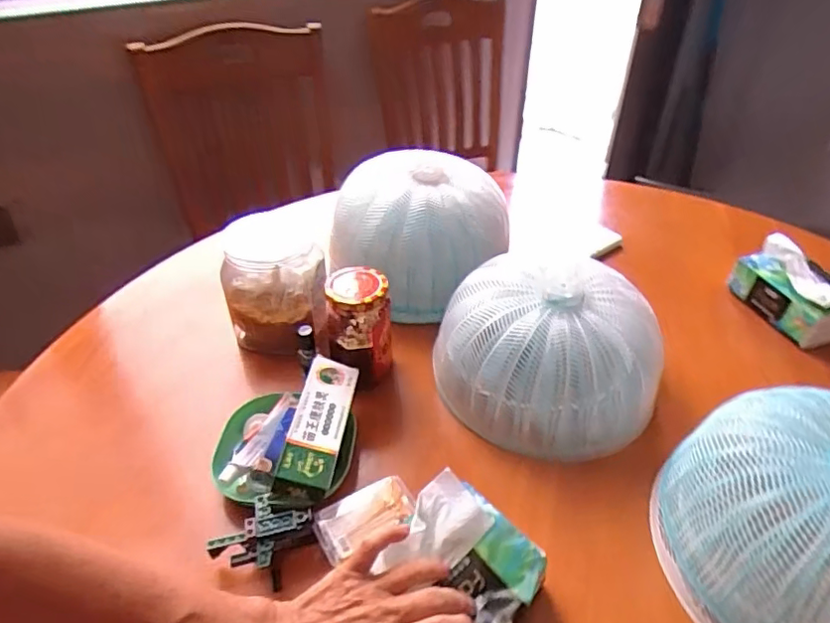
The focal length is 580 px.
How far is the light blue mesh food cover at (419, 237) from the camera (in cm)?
74.2
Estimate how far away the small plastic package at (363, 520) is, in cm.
49.4
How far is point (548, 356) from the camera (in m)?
0.538
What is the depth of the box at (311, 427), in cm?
54.3
